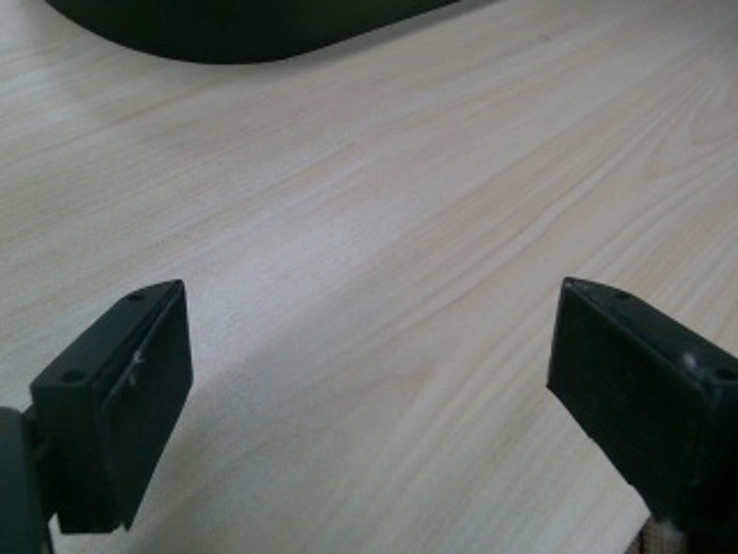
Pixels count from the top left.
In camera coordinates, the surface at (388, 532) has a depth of 0.126 meters.
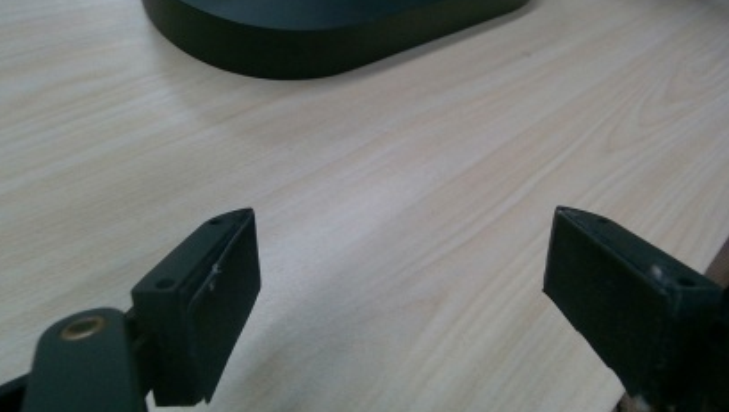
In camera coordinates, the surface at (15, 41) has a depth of 0.178 meters.
